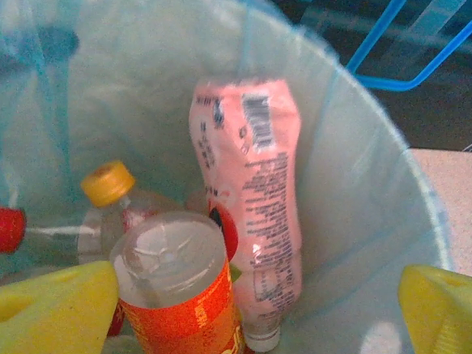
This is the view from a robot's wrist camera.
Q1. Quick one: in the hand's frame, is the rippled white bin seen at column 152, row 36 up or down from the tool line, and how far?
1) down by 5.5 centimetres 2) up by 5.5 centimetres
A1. 2)

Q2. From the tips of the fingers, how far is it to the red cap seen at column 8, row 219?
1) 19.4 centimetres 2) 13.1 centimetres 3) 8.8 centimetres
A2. 1)

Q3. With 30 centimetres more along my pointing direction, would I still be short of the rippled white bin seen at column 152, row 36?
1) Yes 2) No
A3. 2)

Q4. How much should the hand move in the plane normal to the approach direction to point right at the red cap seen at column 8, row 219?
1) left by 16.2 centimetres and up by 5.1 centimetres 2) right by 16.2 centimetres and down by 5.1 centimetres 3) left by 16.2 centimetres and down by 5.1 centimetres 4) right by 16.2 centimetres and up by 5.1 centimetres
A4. 3)

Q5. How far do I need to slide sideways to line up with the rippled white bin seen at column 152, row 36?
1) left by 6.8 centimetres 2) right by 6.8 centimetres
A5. 1)

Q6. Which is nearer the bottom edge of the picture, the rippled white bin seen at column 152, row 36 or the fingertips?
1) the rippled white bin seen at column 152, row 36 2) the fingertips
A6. 2)

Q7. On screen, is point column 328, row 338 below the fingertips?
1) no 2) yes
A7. 2)

